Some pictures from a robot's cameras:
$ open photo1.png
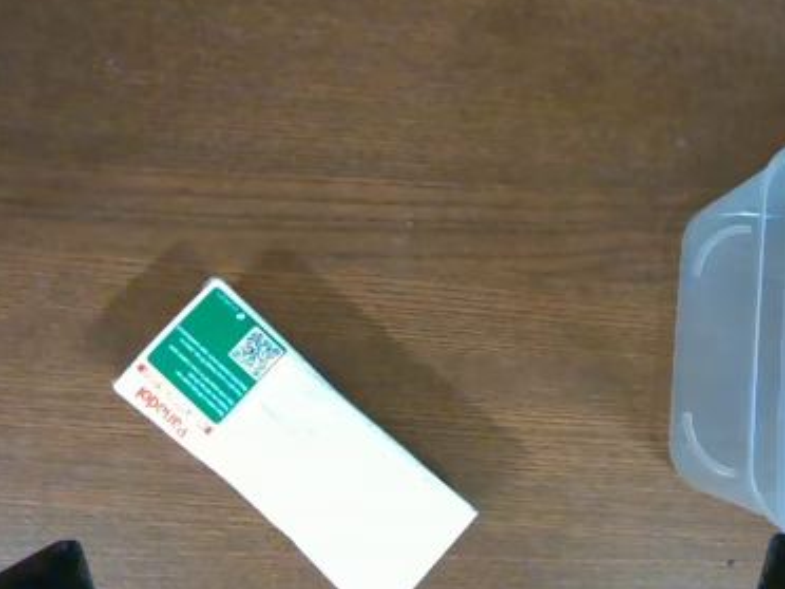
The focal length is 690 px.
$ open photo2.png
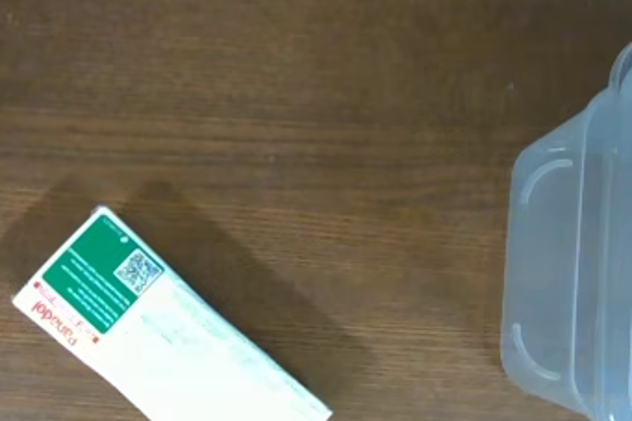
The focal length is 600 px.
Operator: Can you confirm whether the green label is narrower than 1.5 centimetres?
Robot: No.
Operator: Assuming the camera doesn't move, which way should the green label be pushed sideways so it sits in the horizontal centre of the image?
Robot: right
